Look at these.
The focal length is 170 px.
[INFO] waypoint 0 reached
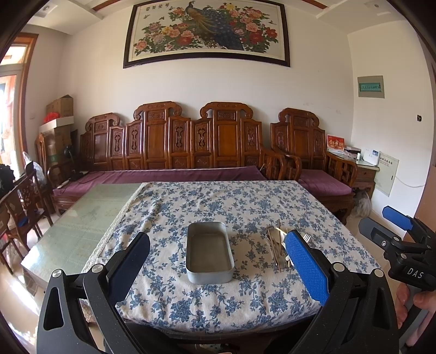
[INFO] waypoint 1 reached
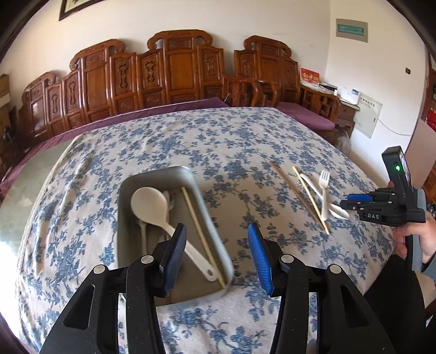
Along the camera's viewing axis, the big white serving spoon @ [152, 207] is 236 mm out.
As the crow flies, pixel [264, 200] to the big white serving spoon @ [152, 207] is 193 mm.
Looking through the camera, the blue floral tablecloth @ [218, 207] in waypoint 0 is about 737 mm away.
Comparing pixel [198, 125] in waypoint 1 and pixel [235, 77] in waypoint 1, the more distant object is pixel [235, 77] in waypoint 1.
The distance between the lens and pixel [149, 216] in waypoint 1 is 226 mm.
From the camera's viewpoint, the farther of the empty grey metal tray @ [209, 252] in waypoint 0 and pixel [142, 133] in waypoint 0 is pixel [142, 133] in waypoint 0.
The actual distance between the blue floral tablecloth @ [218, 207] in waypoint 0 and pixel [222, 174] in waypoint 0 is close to 711 mm.
